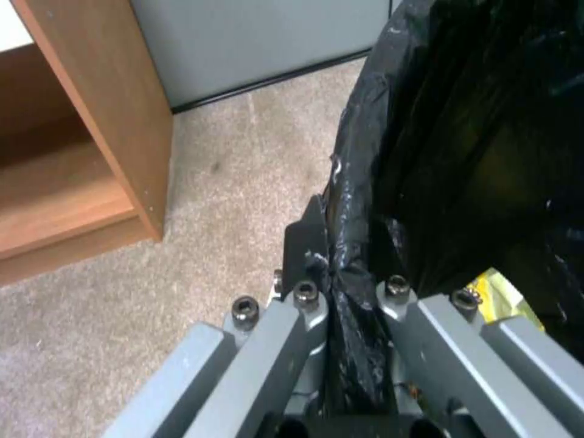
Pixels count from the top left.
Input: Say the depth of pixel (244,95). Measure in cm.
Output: around 70.5 centimetres
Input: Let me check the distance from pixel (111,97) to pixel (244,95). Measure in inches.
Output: around 13.2 inches
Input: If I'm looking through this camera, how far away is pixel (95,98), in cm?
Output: around 37.6 centimetres
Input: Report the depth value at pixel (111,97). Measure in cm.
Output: around 41.8 centimetres
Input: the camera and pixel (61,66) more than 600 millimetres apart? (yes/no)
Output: no
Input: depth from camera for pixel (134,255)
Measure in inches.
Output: around 19.5 inches
